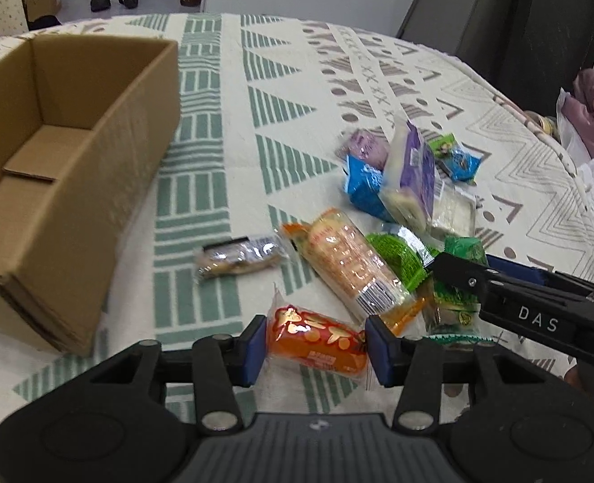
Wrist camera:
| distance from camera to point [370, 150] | 29 cm |
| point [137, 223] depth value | 22 cm |
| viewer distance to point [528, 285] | 14 cm |
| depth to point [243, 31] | 42 cm |
